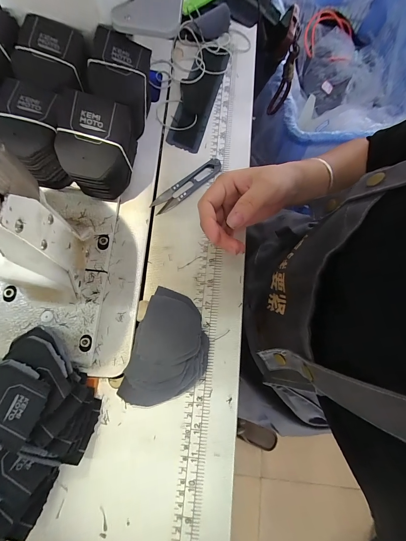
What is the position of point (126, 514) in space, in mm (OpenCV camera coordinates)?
(-75, 237, 248)

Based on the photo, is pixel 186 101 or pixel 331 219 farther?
pixel 186 101

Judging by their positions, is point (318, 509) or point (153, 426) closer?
point (153, 426)

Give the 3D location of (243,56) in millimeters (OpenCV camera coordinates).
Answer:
(58, -307, 366)

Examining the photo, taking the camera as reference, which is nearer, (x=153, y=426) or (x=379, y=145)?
(x=153, y=426)

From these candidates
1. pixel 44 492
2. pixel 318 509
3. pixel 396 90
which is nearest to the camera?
pixel 44 492

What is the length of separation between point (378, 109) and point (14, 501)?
1.05m

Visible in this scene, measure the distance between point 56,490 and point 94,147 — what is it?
0.34 meters

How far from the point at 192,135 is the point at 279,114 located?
0.32 m

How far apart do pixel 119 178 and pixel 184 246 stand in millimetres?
103

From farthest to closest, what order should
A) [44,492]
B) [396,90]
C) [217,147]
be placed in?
1. [396,90]
2. [217,147]
3. [44,492]

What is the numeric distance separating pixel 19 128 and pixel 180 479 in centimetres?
37.7

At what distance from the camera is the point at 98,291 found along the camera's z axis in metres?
0.28

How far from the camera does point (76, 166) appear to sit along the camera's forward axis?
0.788 ft

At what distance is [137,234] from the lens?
31.1 centimetres

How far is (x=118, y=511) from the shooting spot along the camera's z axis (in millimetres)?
249

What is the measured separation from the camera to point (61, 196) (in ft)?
0.98

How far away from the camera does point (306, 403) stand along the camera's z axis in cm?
33.6

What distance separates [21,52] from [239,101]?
25.3cm

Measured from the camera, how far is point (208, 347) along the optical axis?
279 millimetres

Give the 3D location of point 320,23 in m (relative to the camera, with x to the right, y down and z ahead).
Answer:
(0.347, -0.731, 0.755)

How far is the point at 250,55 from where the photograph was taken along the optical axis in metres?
0.37

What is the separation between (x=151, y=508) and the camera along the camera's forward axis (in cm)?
24.9
